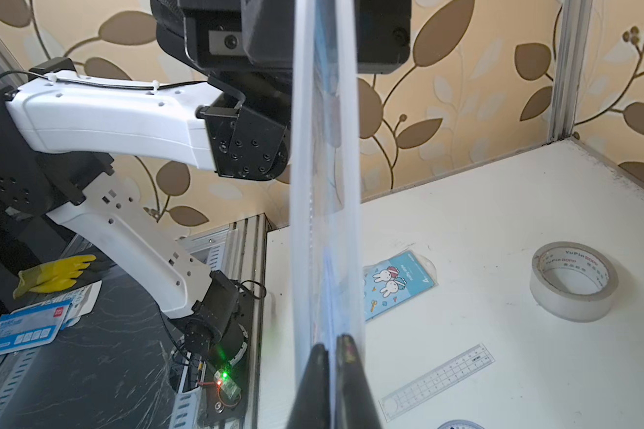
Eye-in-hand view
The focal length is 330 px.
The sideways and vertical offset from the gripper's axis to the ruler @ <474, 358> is 7.8 inches right and 12.4 inches down.
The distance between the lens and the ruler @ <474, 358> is 17.3 inches.
